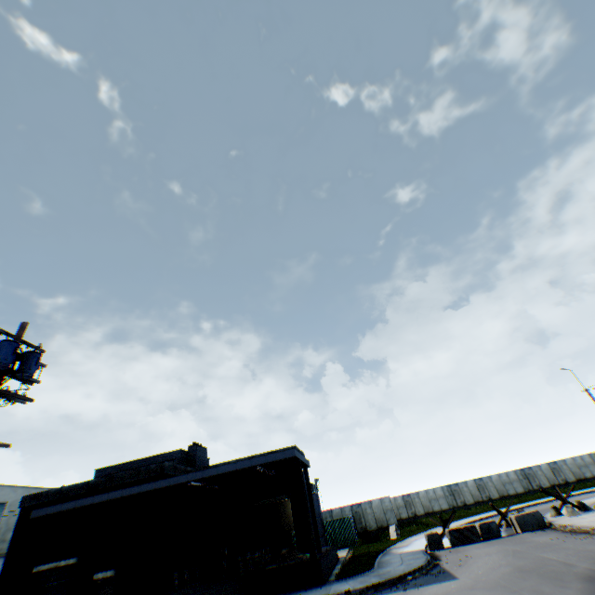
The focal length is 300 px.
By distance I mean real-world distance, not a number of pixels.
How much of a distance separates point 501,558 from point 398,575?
4.55 m

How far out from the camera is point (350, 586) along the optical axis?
13.0 meters

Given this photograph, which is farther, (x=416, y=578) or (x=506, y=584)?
(x=416, y=578)

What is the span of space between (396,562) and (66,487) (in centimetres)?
2067

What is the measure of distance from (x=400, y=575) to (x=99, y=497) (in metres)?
16.7

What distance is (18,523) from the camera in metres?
18.7

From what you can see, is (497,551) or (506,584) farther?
(497,551)

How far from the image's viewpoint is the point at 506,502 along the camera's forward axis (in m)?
37.3

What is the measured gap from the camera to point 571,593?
789 centimetres

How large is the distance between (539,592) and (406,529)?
94.9 feet

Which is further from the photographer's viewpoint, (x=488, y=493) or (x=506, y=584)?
(x=488, y=493)

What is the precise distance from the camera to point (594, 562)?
32.2ft

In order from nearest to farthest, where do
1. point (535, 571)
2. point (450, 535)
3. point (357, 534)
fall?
point (535, 571)
point (450, 535)
point (357, 534)

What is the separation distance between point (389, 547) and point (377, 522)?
484 inches

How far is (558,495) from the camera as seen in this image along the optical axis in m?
19.8

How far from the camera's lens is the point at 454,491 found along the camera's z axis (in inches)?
1758

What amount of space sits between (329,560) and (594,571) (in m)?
13.4

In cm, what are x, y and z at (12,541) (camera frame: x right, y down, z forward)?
(-1742, 1492, 1819)

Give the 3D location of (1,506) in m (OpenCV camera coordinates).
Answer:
(-26.28, 18.53, 26.41)

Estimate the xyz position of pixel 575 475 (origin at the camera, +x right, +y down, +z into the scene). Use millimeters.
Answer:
(40275, 25752, 43031)

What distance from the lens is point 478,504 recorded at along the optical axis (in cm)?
4325

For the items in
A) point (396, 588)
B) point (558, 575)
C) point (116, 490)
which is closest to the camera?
point (558, 575)

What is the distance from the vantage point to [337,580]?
14719 millimetres
